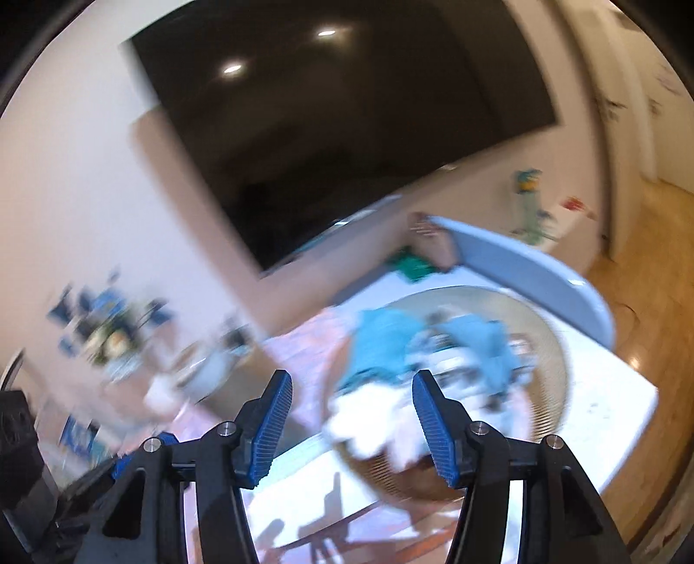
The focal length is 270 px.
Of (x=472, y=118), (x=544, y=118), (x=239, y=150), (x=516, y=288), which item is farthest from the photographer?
(x=544, y=118)

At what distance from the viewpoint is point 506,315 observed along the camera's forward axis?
0.993ft

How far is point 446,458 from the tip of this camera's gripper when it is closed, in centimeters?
6.8

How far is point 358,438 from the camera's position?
0.233 m

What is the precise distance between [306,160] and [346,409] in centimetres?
35.6

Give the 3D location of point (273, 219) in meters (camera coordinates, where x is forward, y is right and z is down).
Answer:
(0.395, -0.120, -0.137)

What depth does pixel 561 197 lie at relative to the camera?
767mm

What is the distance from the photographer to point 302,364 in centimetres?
46.0

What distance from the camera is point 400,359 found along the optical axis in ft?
0.889

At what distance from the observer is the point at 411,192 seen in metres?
0.565

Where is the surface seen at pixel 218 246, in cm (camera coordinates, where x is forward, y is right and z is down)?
(46.8, -25.6, -11.7)

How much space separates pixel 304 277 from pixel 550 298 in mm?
466

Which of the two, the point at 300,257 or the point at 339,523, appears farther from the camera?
the point at 300,257

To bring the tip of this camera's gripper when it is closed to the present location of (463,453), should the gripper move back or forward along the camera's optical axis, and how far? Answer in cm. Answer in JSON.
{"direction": "back", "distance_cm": 6.4}

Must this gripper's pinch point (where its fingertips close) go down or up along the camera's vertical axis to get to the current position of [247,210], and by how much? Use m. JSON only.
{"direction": "up", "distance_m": 0.186}

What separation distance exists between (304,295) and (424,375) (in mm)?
496

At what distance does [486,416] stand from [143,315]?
612mm

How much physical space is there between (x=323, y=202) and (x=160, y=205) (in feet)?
1.035

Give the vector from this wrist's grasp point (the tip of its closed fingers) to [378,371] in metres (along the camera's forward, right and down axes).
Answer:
(0.132, 0.027, 0.028)

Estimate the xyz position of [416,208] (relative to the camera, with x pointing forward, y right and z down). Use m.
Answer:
(0.586, 0.154, -0.230)

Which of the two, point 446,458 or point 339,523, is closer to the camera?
point 446,458

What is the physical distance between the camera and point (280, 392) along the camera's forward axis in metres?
0.099

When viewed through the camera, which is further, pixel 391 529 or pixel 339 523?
pixel 339 523

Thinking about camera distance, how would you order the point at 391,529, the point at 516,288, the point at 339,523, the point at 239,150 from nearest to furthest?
the point at 391,529 < the point at 339,523 < the point at 239,150 < the point at 516,288

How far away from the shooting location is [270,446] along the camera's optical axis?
8.1 centimetres

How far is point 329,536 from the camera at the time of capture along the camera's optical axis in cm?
21.4

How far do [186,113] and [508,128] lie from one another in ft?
2.178
